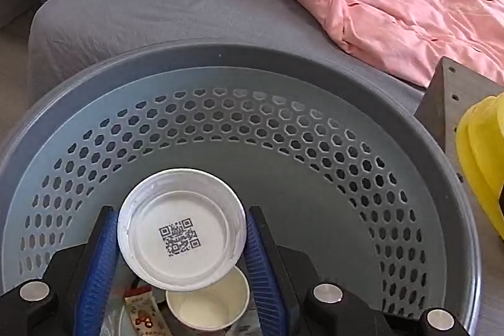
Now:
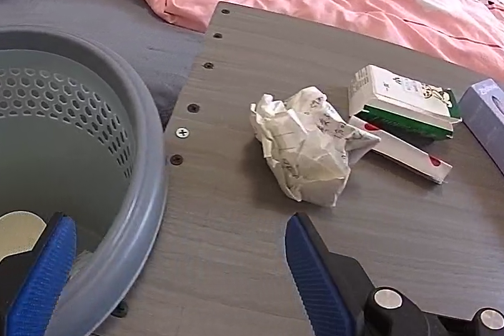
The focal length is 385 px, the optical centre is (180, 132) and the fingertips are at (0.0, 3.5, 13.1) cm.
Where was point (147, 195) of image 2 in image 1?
[477, 271]
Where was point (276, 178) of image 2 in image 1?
out of view
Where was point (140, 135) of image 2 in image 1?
[461, 207]
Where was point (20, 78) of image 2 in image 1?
[262, 104]
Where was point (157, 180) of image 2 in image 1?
[478, 255]
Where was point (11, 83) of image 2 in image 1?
[247, 107]
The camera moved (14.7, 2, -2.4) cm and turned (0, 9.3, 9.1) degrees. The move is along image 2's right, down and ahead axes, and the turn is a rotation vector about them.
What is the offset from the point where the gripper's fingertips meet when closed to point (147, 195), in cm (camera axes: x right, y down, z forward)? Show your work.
In image 1: (477, 271)
Lens distortion: too large to triangulate
Depth by eye ≈ 18.4 cm
Right of the camera = (x - centre x) × depth / focal length = (147 - 180) × 18.4 / 385 = -1.6 cm
Down from the camera = (y - centre y) × depth / focal length = (195 - 132) × 18.4 / 385 = 3.0 cm
Offset = (right, down, depth) - fingertips = (-1.6, 3.0, 18.4) - (0.0, 3.5, 13.1) = (-1.6, -0.5, 5.3) cm
Is that point where the fingertips would close? no
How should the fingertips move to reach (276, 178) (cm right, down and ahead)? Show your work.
In image 1: out of view, so can't triangulate
Depth by eye ≈ 21.1 cm
Right of the camera ≈ 5.4 cm
Down from the camera ≈ 2.6 cm
Offset = (right, down, depth) - fingertips = (5.4, 2.6, 21.1) - (0.0, 3.5, 13.1) = (5.4, -0.9, 8.0) cm
Is that point where the fingertips would close? no
